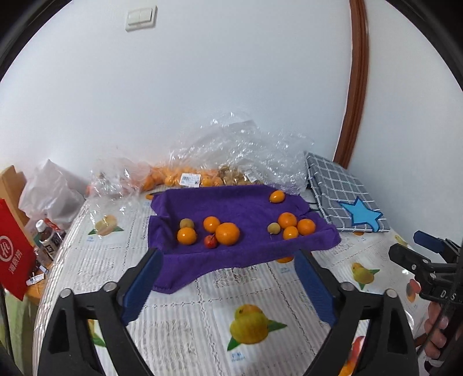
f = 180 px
If this photo were printed on thin paper and held up to a light, would the small red fruit at pixel (x=211, y=242) look to the right or left of the blue star when seen from the front? left
If the robot grabbed at the view's centre and missed the blue star, on which side of the blue star did that attempt land, right or left? left
